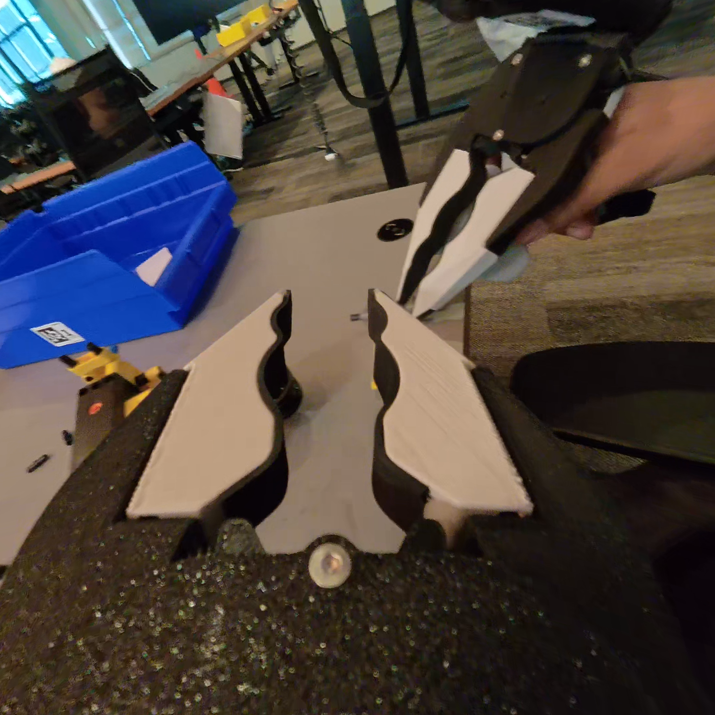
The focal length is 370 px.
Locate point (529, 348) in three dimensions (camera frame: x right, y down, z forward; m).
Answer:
(0.474, -0.036, 1.067)

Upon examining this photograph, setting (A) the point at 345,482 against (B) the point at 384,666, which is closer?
(B) the point at 384,666

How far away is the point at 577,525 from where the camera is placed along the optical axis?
6.6 centimetres

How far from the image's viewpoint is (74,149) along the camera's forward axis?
1.488m

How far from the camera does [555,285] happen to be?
3.840 ft

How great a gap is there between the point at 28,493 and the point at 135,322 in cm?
15.2

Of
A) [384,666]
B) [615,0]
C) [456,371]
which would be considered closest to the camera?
[384,666]

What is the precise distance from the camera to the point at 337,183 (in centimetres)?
211.6

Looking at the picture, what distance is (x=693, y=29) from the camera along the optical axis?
1.879m

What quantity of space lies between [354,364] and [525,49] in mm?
200

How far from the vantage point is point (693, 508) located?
231 mm

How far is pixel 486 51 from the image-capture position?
268.8cm

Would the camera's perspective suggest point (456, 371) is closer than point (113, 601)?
No

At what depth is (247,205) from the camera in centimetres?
237.0

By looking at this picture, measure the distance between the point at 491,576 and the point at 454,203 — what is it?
0.217 metres

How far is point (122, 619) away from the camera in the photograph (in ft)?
0.154

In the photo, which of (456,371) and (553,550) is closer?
(553,550)

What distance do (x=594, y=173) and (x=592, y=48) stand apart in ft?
0.177

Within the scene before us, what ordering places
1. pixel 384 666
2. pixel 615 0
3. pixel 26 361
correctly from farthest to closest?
pixel 26 361 > pixel 615 0 > pixel 384 666

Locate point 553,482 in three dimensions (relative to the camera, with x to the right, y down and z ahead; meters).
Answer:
(0.035, 0.022, 0.072)

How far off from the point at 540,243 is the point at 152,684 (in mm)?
1484

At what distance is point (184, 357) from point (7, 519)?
6.41 inches

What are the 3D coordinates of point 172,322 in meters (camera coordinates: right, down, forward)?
(-0.173, -0.034, 0.326)
